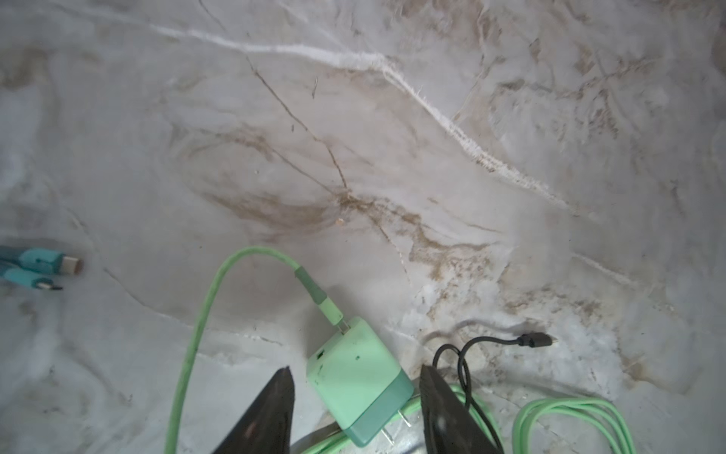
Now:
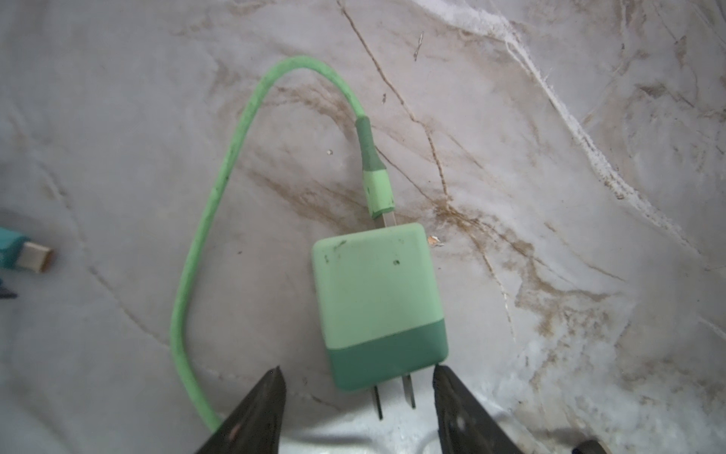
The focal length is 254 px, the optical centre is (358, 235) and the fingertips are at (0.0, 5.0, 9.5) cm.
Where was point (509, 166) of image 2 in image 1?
[395, 161]
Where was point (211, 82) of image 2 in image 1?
[169, 138]
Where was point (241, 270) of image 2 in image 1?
[202, 259]
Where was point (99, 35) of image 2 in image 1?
[94, 121]
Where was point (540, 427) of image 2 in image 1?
[439, 347]
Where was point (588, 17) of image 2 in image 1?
[450, 40]
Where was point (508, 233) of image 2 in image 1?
[399, 209]
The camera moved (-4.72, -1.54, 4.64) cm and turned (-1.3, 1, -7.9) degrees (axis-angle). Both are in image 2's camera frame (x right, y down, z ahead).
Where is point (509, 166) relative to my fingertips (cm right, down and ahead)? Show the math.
Match in image 1: (395, 161)
Lens distortion: small
Corrected for the turn = (395, 161) rotated by (1.3, -1, 7.9) degrees = (401, 160)
Disparity in x = 401 - 509 = -108 px
Pixels from centre = 401 - 358 = 43 px
Depth = (focal length × move right - pixels from centre × move ahead) / disparity = (254 × (-4.72) - 43 × 4.64) / (-108) = (-1198.88 - 199.52) / (-108) = -1398.4 / (-108) = 12.9 cm
Right of the camera ≈ 7.7 cm
Down from the camera ≈ -3.3 cm
Offset = (right, down, depth) - fingertips = (7.7, -3.3, 12.9) - (0.0, 5.0, 9.5) = (7.7, -8.3, 3.4) cm
Between the fingers? no
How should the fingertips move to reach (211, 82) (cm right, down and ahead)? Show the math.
Match in image 1: (169, 138)
Lens distortion: small
Corrected for the turn = (169, 138) rotated by (1.3, -1, 7.9) degrees = (176, 104)
Disparity in x = 176 - 211 = -35 px
Pixels from centre = 176 - 358 = -182 px
Depth = (focal length × move right - pixels from centre × move ahead) / disparity = (254 × (-4.72) - (-182) × 4.64) / (-35) = (-1198.88 - (-844.48)) / (-35) = -354.4 / (-35) = 10.1 cm
Right of the camera ≈ -5.8 cm
Down from the camera ≈ -5.7 cm
Offset = (right, down, depth) - fingertips = (-5.8, -5.7, 10.1) - (0.0, 5.0, 9.5) = (-5.8, -10.7, 0.6) cm
Between the fingers? no
